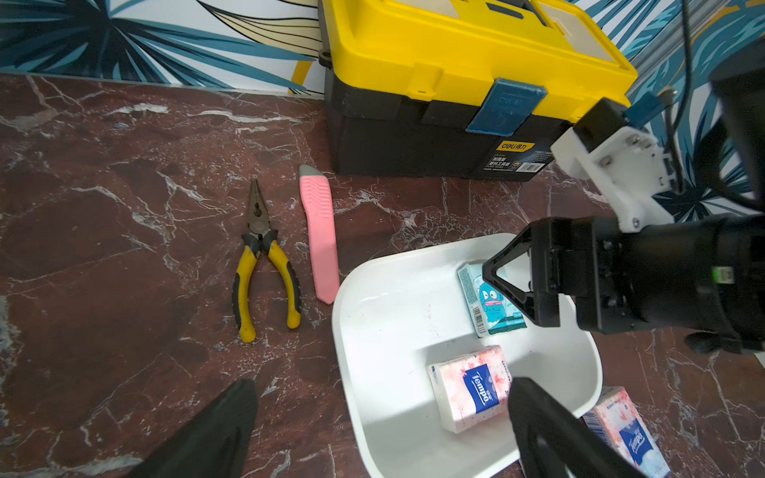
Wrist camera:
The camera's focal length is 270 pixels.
Compared with the fingertips, the pink pack located at (471,386) sits off to the side by 8.1 cm right.
To be level with the pink pack located at (471,386), the gripper must still advance 9.8 cm.
Measured against the claw, the pink bar located at (321,231) lies left.
For the fingertips to be even with the pink bar located at (321,231), the arm must advance 20.2 cm.
